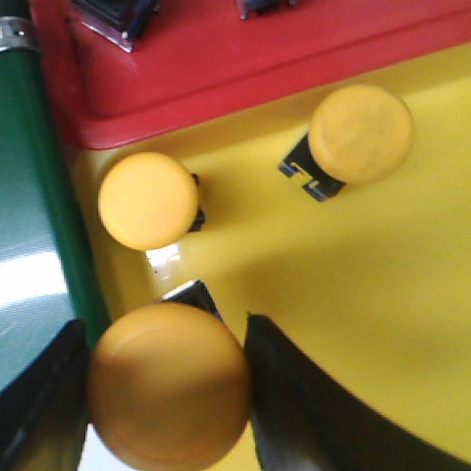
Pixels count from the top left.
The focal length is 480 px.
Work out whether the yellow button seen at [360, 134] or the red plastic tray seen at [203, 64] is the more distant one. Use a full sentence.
Between the yellow button seen at [360, 134] and the red plastic tray seen at [203, 64], the more distant from the lens is the red plastic tray.
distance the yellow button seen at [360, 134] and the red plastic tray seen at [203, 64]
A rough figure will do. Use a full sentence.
The real-world distance between the yellow button seen at [360, 134] and the red plastic tray seen at [203, 64] is approximately 4 in.
